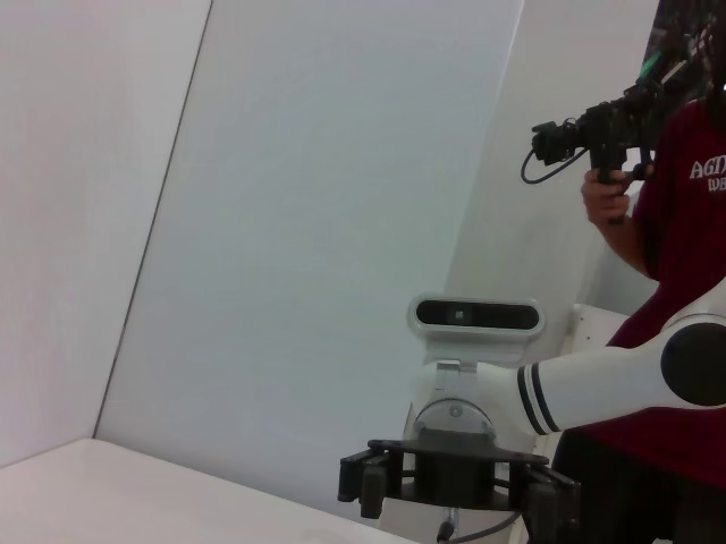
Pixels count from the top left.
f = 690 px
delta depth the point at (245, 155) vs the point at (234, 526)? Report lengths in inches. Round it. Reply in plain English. Subtracting the depth of the point at (234, 526) from that of the point at (245, 155) gives 6 inches.
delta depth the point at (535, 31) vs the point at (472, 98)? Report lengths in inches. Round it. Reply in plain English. Subtracting the depth of the point at (472, 98) from that of the point at (535, 31) gives 36 inches.
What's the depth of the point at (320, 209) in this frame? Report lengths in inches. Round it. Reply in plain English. The point at (320, 209) has a depth from the camera of 36 inches.
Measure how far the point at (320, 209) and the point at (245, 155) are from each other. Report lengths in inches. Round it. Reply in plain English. As the crow flies, the point at (320, 209) to the point at (245, 155) is 5 inches.
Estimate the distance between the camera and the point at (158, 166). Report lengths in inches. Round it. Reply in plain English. Measured from the camera, the point at (158, 166) is 35 inches away.
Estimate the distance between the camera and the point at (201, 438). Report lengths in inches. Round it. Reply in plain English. From the lens, the point at (201, 438) is about 36 inches away.
